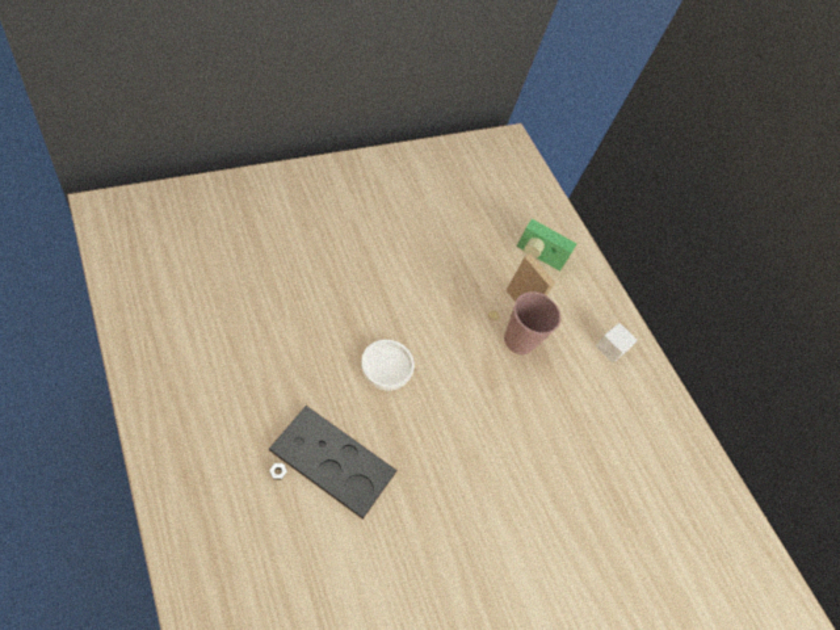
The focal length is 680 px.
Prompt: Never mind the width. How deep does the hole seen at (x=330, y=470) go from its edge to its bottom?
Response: 7 millimetres

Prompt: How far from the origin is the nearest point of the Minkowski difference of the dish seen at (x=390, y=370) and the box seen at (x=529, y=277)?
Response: 222 millimetres

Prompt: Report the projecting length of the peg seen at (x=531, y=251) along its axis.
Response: 21 millimetres

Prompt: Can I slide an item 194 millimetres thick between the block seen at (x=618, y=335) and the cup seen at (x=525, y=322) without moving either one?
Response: no

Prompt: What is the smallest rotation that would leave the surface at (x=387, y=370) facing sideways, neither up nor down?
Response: 90 deg

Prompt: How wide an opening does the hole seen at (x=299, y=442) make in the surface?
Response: 14 millimetres

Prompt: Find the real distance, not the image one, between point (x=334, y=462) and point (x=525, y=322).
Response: 392 millimetres

